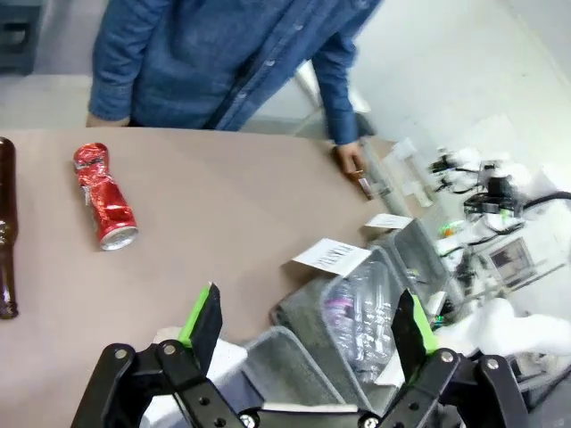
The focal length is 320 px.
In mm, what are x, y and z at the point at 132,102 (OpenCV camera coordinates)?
(-295, -223, 549)

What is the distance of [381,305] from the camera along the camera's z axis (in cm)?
61.2

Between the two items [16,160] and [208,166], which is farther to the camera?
[208,166]

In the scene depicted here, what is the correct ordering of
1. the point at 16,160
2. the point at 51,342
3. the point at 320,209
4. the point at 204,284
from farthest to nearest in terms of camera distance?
the point at 320,209, the point at 204,284, the point at 16,160, the point at 51,342

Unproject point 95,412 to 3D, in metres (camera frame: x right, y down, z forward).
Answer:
(-0.052, 0.053, 0.066)

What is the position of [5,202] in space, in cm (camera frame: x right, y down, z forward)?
(-29.4, -1.7, 24.8)

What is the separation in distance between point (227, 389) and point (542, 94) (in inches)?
138.46

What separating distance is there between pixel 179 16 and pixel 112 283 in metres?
0.403

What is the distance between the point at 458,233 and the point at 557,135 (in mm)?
1762

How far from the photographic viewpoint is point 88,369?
27.4 cm

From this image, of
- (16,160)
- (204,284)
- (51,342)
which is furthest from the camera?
(204,284)

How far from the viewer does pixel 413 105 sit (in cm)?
320.5

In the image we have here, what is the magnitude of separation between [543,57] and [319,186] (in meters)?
3.220

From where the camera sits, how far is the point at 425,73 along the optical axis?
9.947ft

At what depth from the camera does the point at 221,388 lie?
0.370m

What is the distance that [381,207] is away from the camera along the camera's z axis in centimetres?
103.7

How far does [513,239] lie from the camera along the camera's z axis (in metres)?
2.217

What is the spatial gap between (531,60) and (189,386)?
369.2 centimetres

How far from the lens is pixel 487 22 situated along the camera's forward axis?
2458mm

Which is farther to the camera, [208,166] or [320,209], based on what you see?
[320,209]

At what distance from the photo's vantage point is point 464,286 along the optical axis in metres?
1.914

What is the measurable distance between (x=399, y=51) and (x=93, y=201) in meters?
3.355

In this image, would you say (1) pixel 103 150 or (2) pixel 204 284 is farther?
(2) pixel 204 284
